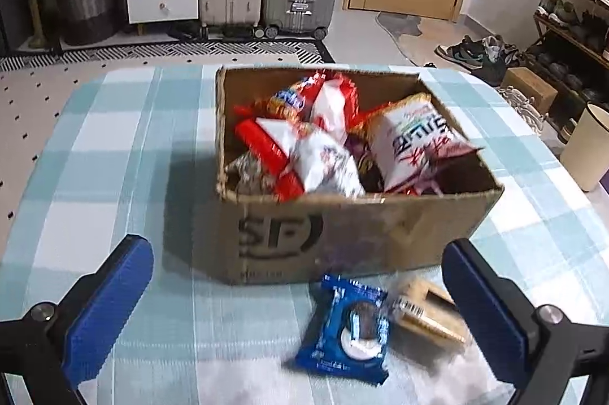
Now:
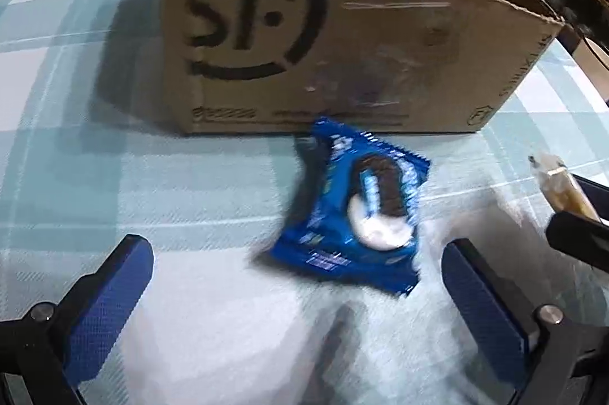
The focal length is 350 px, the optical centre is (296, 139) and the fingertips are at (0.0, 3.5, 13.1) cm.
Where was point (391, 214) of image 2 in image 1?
[368, 338]
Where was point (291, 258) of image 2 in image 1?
[305, 364]
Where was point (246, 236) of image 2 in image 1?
[277, 350]
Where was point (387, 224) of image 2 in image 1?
[364, 344]
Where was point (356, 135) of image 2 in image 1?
[349, 285]
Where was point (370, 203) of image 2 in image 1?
[354, 332]
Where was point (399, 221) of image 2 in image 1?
[373, 342]
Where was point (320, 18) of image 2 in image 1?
[319, 231]
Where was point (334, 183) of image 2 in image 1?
[331, 321]
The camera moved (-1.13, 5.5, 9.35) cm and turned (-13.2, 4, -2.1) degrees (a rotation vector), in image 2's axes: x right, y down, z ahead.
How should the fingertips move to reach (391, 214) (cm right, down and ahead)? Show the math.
Match in image 1: (368, 338)
Lens distortion: too large to triangulate
Depth ≈ 14.5 cm
Right of the camera ≈ 4.1 cm
Down from the camera ≈ 3.3 cm
From the fingertips = (right, down, depth) - fingertips = (4.1, 3.3, 14.5) - (0.0, 3.5, 13.1) = (4.1, -0.2, 1.4) cm
Is that point where the fingertips would close? maybe
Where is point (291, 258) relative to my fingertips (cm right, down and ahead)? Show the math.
Match in image 1: (305, 364)
Lens distortion: too large to triangulate
Depth ≈ 14.0 cm
Right of the camera ≈ -0.2 cm
Down from the camera ≈ 5.0 cm
From the fingertips = (right, down, depth) - fingertips = (-0.2, 5.0, 14.0) - (0.0, 3.5, 13.1) = (-0.2, 1.5, 0.9) cm
Is that point where the fingertips would close? maybe
